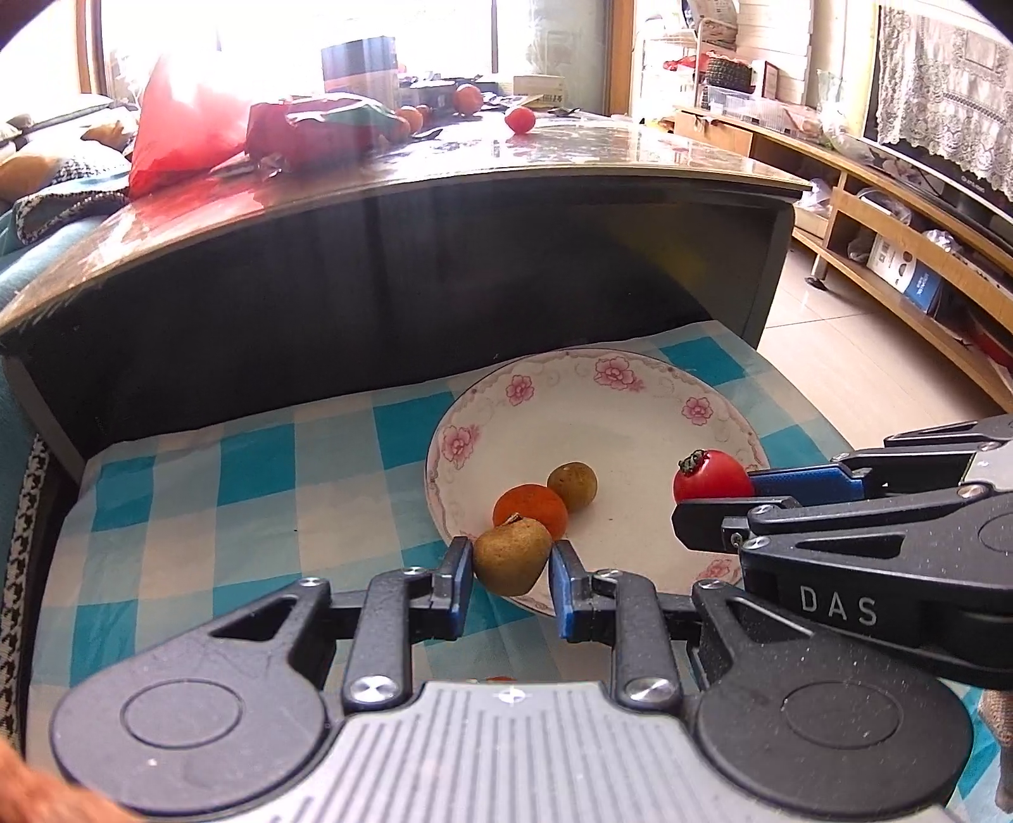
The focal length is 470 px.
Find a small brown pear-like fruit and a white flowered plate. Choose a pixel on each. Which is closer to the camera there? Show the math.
Small brown pear-like fruit: pixel (511, 552), depth ≈ 14.0 cm
White flowered plate: pixel (627, 415), depth ≈ 28.8 cm
Compare the depths: 14.0 < 28.8
Closer to the camera: small brown pear-like fruit
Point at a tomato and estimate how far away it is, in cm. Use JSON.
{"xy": [712, 473], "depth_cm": 15.9}
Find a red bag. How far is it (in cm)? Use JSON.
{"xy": [195, 109], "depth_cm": 35.5}
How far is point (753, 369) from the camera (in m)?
0.34
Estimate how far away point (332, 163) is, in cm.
26.9
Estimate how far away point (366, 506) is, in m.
0.26
